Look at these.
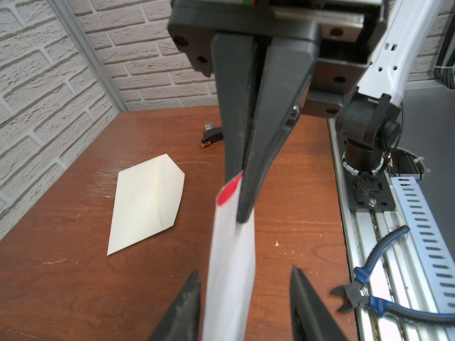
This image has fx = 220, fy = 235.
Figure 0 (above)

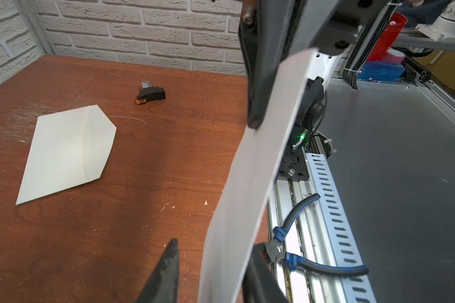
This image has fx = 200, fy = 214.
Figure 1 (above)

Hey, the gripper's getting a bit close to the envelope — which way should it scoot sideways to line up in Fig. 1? left
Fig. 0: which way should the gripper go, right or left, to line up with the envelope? left
